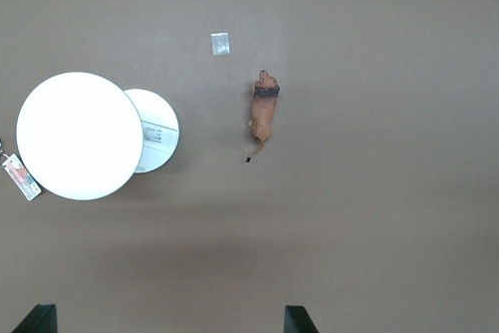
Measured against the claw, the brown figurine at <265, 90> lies right.
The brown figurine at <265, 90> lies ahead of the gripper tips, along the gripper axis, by 34.9 centimetres.
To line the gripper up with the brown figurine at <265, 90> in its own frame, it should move 9.9 centimetres to the right and 13.4 centimetres up.
